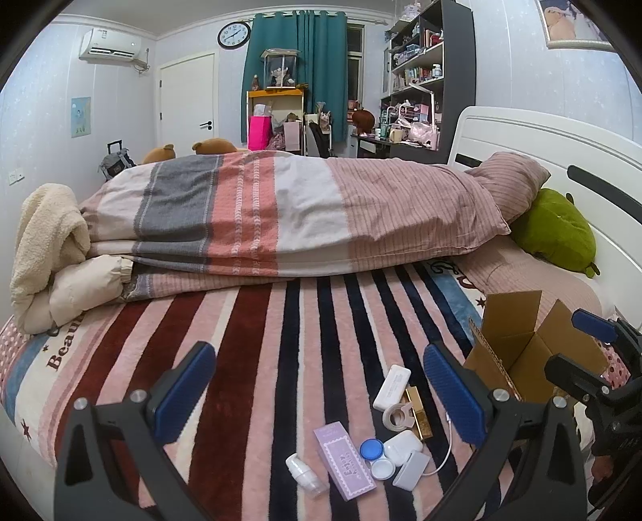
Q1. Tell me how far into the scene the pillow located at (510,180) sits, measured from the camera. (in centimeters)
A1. 48.9 cm.

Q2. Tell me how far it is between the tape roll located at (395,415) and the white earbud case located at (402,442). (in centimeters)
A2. 5.1 cm.

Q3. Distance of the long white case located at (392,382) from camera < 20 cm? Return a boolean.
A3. False

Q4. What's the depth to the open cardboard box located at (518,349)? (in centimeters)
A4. 29.3 cm.

